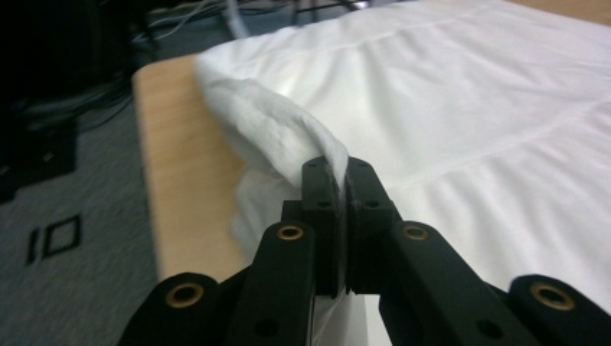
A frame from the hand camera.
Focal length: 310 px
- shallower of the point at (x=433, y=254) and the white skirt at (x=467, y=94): The point at (x=433, y=254)
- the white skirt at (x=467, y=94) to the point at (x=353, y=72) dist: 13.8 cm
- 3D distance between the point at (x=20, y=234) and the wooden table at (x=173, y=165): 110.4 cm
